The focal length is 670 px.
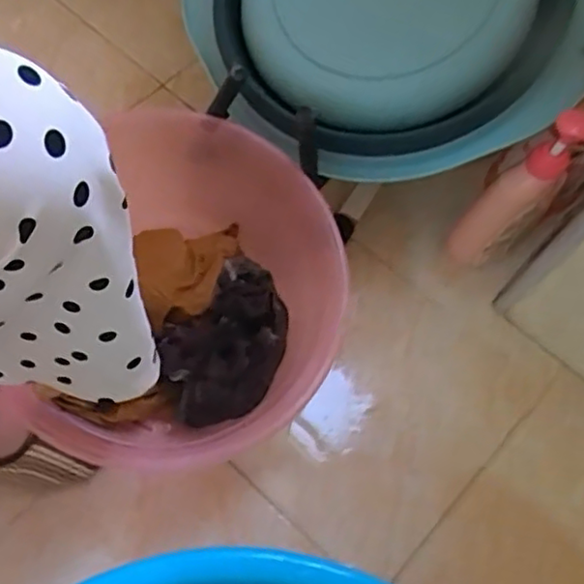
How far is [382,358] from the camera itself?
0.751 meters

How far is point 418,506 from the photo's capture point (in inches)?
26.85

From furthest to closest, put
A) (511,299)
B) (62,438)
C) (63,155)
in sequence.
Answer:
(511,299)
(62,438)
(63,155)

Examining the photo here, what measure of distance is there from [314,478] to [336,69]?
0.398 m

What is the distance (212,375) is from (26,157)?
1.217 ft

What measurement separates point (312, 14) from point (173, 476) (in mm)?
458

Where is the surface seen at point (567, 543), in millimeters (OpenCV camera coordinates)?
(268, 250, 697)

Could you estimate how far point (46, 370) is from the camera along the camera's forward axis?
1.515 feet

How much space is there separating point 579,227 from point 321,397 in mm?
303

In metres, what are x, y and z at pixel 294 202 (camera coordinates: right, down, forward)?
(0.000, -0.090, 0.685)

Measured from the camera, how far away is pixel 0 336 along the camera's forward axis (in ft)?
1.400

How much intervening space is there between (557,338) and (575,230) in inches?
5.04

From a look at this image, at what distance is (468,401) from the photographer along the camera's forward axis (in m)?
0.735

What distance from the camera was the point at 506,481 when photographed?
0.705m

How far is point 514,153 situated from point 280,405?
1.335ft

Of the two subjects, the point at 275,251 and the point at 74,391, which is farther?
the point at 275,251

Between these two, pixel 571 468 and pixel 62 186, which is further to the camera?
pixel 571 468

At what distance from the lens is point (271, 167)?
2.241 feet

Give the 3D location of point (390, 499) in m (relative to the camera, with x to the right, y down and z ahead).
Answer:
(0.095, 0.207, 0.680)

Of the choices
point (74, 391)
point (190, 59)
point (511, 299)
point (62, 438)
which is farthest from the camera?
point (190, 59)

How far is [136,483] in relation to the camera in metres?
0.636

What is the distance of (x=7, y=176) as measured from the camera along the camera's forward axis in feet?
0.912

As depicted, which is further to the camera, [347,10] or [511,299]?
[511,299]
